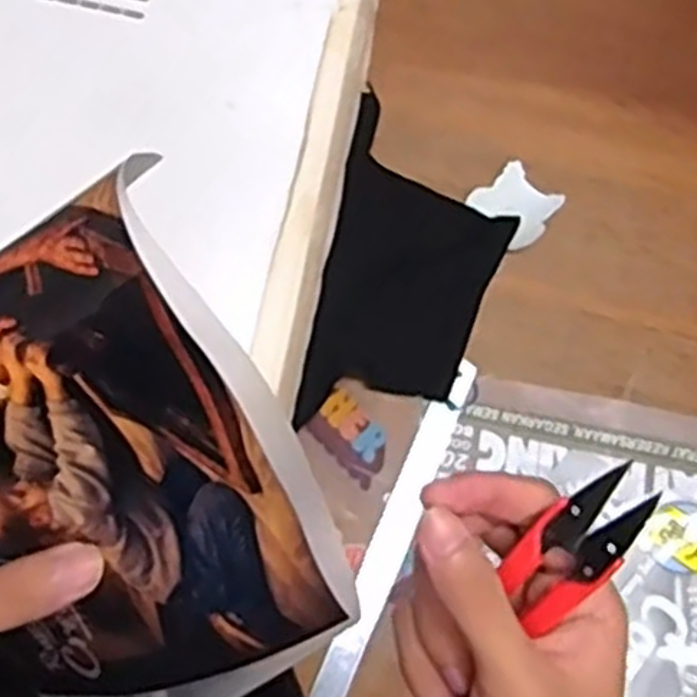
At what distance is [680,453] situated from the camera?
0.822 m

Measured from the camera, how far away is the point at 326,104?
2.208 ft

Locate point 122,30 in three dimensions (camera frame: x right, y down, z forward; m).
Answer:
(-0.167, -0.235, 0.669)

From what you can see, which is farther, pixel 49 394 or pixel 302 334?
pixel 302 334

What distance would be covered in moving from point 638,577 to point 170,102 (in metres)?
0.502

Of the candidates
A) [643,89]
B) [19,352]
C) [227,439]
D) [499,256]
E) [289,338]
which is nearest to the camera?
[19,352]

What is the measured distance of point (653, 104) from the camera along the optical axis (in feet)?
2.974

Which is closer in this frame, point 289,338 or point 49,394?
point 49,394

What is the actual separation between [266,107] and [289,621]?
44.6cm

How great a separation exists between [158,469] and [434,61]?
69.8 centimetres

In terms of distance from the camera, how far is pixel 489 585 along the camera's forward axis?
12.28 inches

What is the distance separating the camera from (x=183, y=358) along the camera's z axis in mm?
258

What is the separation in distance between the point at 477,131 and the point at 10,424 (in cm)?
69.2

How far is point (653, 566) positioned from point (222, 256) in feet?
1.331

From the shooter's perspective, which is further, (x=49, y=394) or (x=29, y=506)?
(x=29, y=506)

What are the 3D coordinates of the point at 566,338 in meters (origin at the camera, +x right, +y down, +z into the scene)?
(0.188, -0.011, 0.836)

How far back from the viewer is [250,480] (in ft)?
0.927

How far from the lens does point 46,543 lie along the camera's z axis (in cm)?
30.6

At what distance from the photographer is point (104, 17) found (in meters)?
0.669

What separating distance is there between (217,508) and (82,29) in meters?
0.493

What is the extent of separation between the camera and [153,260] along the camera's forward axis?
0.797 feet

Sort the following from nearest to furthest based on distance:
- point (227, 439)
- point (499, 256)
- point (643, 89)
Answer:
point (227, 439)
point (499, 256)
point (643, 89)

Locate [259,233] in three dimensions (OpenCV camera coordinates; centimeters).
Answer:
(-6.5, -8.4, 66.9)
